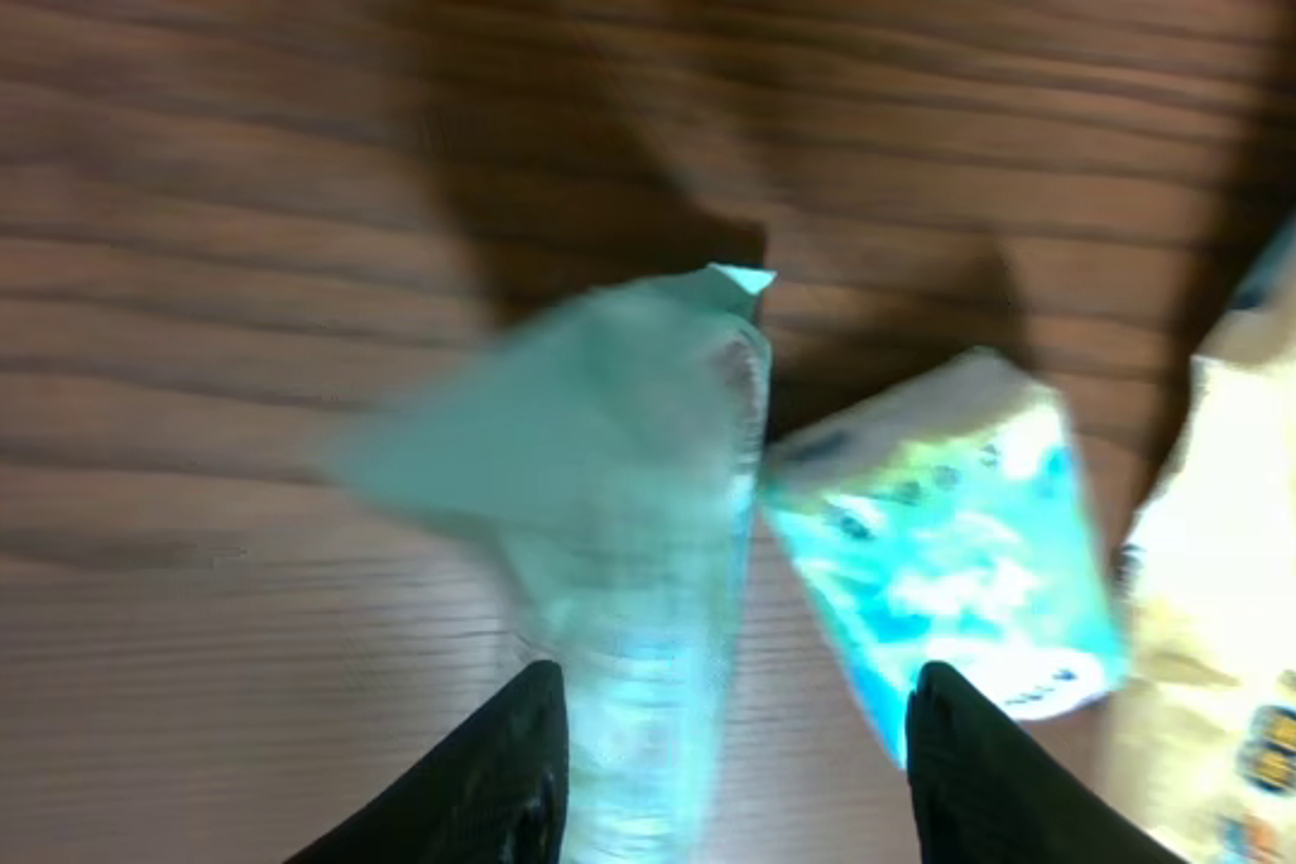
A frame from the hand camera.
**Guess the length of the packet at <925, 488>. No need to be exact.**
approx. 0.07 m

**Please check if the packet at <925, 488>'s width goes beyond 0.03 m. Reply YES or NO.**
YES

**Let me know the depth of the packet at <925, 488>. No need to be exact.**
approx. 0.13 m

